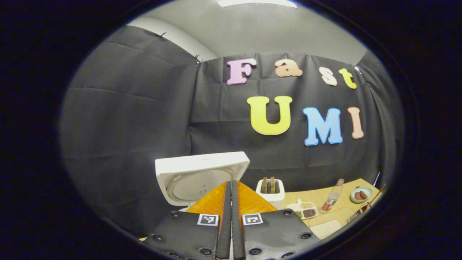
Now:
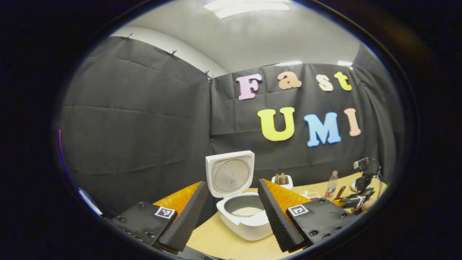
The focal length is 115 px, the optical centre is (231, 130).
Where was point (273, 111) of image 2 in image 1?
[267, 99]
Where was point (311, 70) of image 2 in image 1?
[313, 61]
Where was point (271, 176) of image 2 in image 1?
[258, 179]
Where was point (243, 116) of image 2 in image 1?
[229, 102]
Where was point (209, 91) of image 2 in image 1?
[196, 75]
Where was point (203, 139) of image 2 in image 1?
[181, 126]
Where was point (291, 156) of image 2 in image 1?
[284, 155]
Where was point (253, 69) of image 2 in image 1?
[248, 54]
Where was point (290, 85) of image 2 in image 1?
[288, 73]
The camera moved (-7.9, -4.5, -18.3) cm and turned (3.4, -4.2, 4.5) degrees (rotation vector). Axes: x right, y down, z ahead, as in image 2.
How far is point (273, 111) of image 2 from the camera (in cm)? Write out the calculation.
Same point in image 1: (267, 99)
Lens distortion: too large to triangulate
Estimated depth ≈ 101.1 cm
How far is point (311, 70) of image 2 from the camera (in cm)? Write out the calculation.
Same point in image 1: (313, 61)
Lens distortion: too large to triangulate
Estimated depth ≈ 89.3 cm
